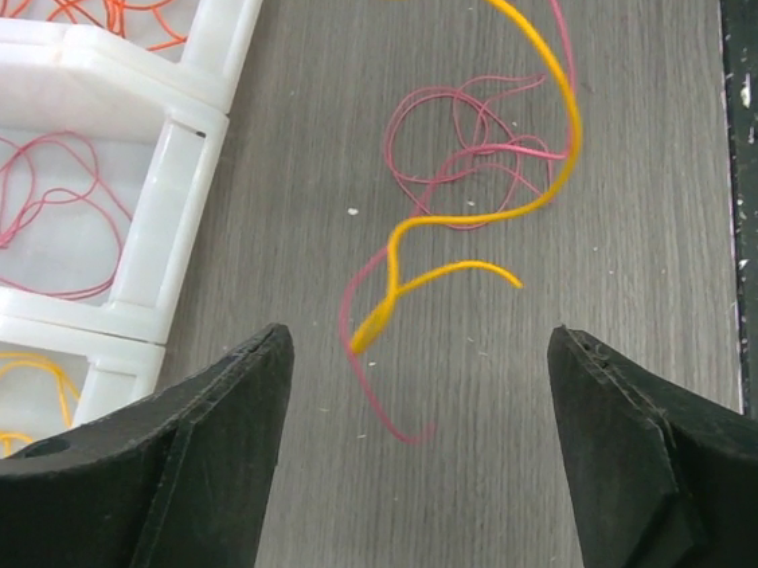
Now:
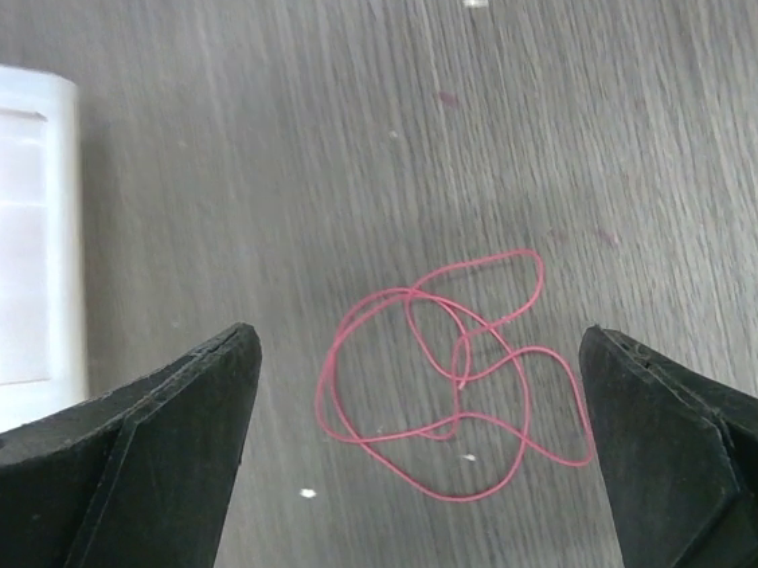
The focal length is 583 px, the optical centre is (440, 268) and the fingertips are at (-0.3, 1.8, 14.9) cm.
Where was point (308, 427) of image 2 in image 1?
[367, 168]
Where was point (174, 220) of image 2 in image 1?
[311, 32]
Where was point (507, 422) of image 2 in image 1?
[500, 185]
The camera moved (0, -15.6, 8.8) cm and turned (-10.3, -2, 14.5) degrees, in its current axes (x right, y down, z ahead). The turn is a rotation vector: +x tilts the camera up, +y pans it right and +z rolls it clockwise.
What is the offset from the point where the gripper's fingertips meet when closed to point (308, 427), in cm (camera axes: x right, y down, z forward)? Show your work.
Same point in image 1: (367, 168)
Lens distortion: small
With the camera's turn undone = (367, 168) rotated by (10.3, 2, -14.5) degrees = (347, 78)
Shift in y = 78 - 427 = -349 px
Pixels from centre = 78 - 268 = -190 px
Depth = (focal length × move down - pixels from centre × move ahead) / shift = (583 × (-15.6) - (-190) × 8.8) / (-349) = (-9094.8 - (-1672)) / (-349) = -7422.8 / (-349) = 21.3 cm
Right of the camera = (x - centre x) × depth / focal length = (308 - 440) × 21.3 / 583 = -4.8 cm
Down from the camera = (y - centre y) × depth / focal length = (427 - 268) × 21.3 / 583 = 5.8 cm
From the fingertips = (right, down, depth) - fingertips = (-4.8, 5.8, 21.3) - (-0.3, 1.8, 14.9) = (-4.5, 4.0, 6.4) cm
If I closed now, would that point be between the fingertips? no
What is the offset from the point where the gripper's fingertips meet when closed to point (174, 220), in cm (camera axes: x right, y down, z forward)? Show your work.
Same point in image 1: (311, 32)
Lens distortion: small
With the camera's turn undone = (311, 32) rotated by (10.3, 2, -14.5) degrees = (248, -54)
Shift in y = -54 - 220 = -274 px
Pixels from centre = -54 - 268 = -322 px
Depth = (focal length × move down - pixels from centre × move ahead) / shift = (583 × (-15.6) - (-322) × 8.8) / (-274) = (-9094.8 - (-2833.6)) / (-274) = -6261.2 / (-274) = 22.9 cm
Right of the camera = (x - centre x) × depth / focal length = (174 - 440) × 22.9 / 583 = -10.4 cm
Down from the camera = (y - centre y) × depth / focal length = (220 - 268) × 22.9 / 583 = -1.9 cm
From the fingertips = (right, down, depth) - fingertips = (-10.4, -1.9, 22.9) - (-0.3, 1.8, 14.9) = (-10.1, -3.7, 8.0) cm
If I closed now, would that point be between the fingertips? no
